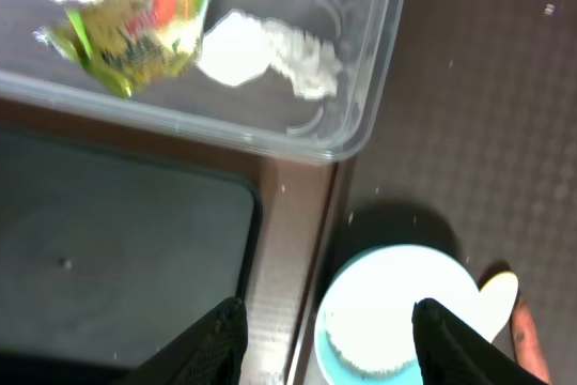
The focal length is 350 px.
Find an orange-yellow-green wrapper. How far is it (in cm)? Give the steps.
Position in the image: (128, 39)
Opposite edges: (56, 49), (200, 49)
Apparent size = 200 − 56 = 144 px
Actual size ≈ 7.8 cm
Distance = focal length × actual size / apparent size = 350 × 7.8 / 144 = 19.0 cm
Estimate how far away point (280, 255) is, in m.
0.274
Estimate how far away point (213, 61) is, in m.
0.229
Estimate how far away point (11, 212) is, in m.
0.244
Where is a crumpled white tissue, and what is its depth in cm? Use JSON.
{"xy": [264, 54], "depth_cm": 23.0}
